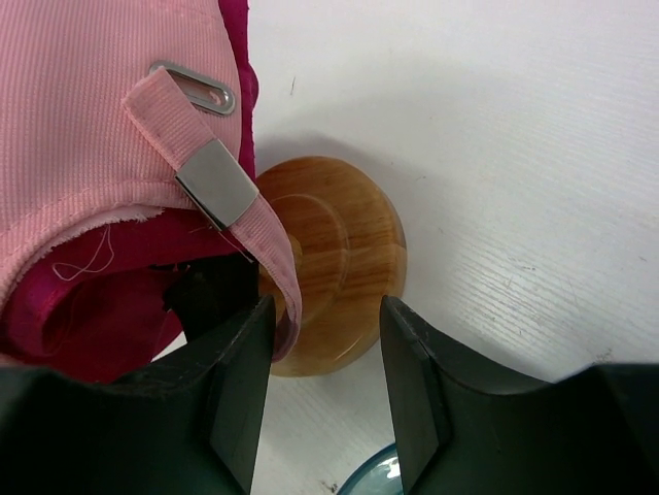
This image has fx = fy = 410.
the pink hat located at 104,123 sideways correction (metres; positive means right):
-0.052
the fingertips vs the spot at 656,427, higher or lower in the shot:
higher
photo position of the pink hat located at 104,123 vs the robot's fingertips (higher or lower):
higher
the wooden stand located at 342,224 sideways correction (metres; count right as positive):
0.013
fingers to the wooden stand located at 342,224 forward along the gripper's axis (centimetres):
9.9
